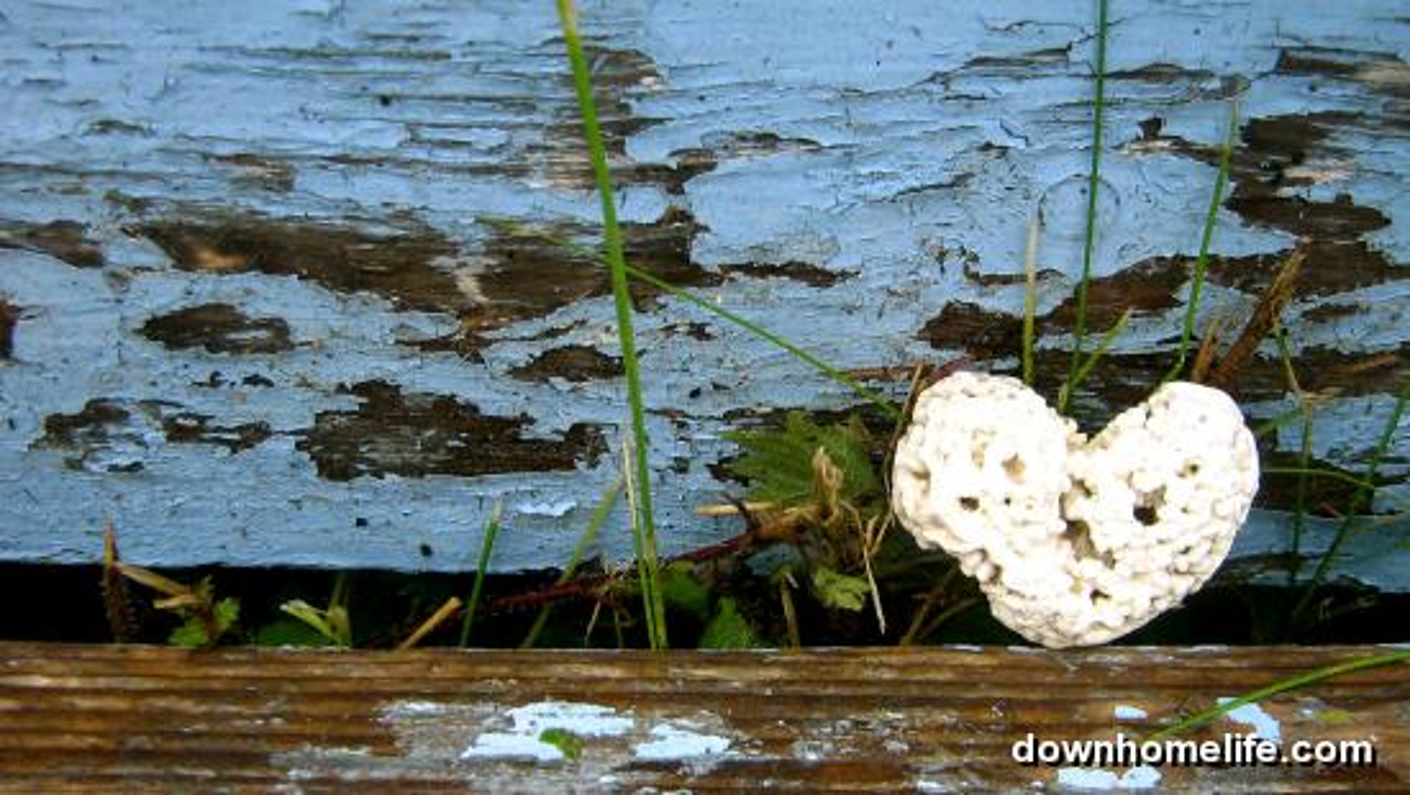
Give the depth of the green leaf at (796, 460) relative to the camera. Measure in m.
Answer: 0.32
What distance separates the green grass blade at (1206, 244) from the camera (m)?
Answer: 0.30
